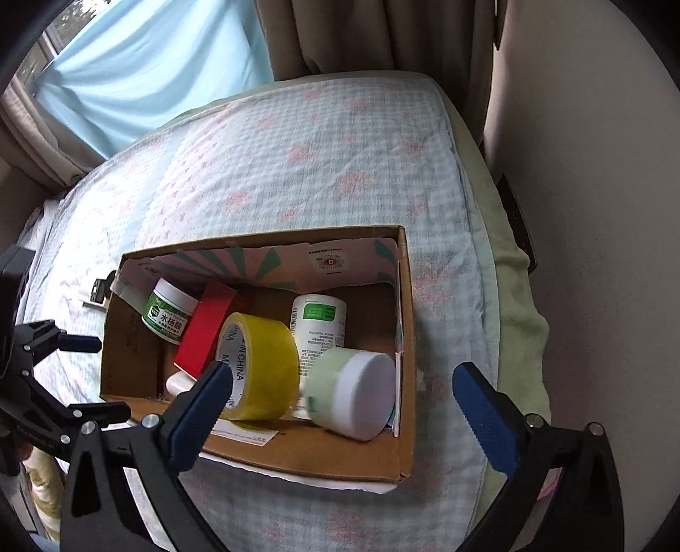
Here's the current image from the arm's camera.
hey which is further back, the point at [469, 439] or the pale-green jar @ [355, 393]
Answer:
The point at [469, 439], it's more distant.
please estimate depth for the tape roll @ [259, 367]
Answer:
That's 18.0 centimeters.
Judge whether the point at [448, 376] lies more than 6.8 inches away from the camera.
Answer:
Yes.
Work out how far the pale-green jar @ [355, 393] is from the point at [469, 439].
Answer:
Estimated: 13.8 centimeters.
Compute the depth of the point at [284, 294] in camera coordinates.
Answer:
I'd estimate 27.6 centimeters.
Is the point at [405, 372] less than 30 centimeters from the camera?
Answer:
Yes.
